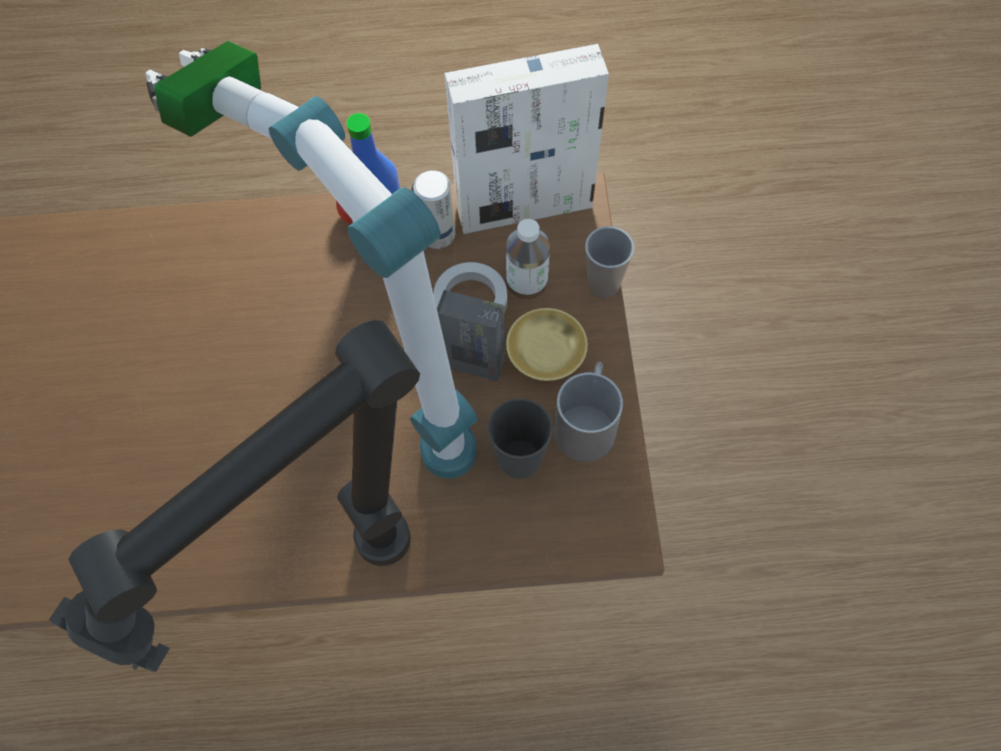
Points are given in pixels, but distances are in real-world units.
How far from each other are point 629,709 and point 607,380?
34.54 inches

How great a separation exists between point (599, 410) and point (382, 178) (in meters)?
0.440

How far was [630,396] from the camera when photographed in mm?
1446

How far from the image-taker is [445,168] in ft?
8.134

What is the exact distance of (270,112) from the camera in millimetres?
1154

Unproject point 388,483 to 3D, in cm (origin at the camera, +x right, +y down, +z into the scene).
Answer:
(-12.8, 12.3, 114.9)

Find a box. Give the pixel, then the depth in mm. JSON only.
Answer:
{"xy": [472, 334], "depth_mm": 1343}

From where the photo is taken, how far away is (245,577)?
4.400ft

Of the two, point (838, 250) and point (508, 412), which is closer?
point (508, 412)

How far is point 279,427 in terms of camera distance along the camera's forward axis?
91.2cm

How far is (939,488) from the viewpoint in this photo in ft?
6.941

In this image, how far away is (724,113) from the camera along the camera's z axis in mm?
2542

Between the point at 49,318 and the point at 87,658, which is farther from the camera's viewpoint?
the point at 87,658

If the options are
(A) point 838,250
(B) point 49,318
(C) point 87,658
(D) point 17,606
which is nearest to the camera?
(D) point 17,606

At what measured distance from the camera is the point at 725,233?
7.842 feet

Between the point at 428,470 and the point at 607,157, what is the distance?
4.367 feet

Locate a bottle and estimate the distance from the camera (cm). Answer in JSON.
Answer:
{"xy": [527, 260], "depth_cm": 142.1}

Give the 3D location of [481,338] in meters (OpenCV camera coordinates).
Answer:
(-0.025, -0.050, 1.347)

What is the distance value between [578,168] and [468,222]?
187 mm
